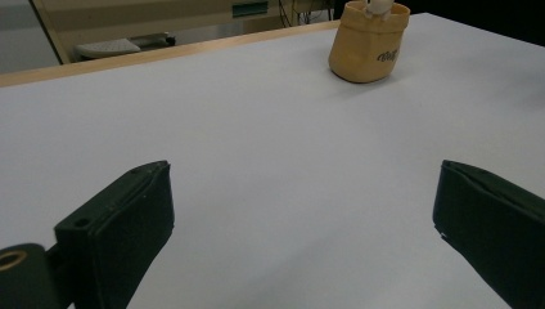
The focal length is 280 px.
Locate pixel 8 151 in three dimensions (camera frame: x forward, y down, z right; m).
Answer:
(0.224, -0.003, -0.214)

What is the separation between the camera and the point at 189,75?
0.341m

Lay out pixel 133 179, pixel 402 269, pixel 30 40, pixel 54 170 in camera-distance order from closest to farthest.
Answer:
1. pixel 133 179
2. pixel 402 269
3. pixel 54 170
4. pixel 30 40

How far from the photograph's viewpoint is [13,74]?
1.207 ft

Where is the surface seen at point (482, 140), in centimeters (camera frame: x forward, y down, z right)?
(26.2, -1.3, 19.9)

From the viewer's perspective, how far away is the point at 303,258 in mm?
165

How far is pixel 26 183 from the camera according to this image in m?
0.199

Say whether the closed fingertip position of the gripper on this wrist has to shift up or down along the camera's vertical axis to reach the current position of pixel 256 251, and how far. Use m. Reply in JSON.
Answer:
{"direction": "down", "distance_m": 0.051}

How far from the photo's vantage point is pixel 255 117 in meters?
0.276

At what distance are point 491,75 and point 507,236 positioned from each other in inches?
16.13

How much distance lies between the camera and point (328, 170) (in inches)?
8.77

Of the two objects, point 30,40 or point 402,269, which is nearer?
point 402,269

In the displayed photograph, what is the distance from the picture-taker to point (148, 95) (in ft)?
0.985

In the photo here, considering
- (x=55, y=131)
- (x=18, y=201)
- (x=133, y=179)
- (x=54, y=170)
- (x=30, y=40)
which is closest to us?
(x=133, y=179)

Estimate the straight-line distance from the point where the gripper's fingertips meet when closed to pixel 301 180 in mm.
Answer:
101

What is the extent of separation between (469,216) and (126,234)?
0.297ft

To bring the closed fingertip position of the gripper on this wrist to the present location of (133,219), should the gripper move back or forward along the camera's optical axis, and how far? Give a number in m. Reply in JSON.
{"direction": "back", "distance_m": 0.046}

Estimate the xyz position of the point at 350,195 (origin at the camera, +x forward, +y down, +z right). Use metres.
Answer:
(0.204, 0.030, 0.056)

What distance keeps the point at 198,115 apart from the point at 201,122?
0.014m

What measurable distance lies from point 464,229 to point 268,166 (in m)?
0.155

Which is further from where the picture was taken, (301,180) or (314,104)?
(314,104)

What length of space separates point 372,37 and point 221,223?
0.255 metres

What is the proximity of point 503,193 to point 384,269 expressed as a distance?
0.353ft

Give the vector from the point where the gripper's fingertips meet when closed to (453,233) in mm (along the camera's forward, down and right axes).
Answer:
(-29, 17, 45)

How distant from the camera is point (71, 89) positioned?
0.998 ft

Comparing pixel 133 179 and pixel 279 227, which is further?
pixel 279 227

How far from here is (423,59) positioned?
0.408 meters
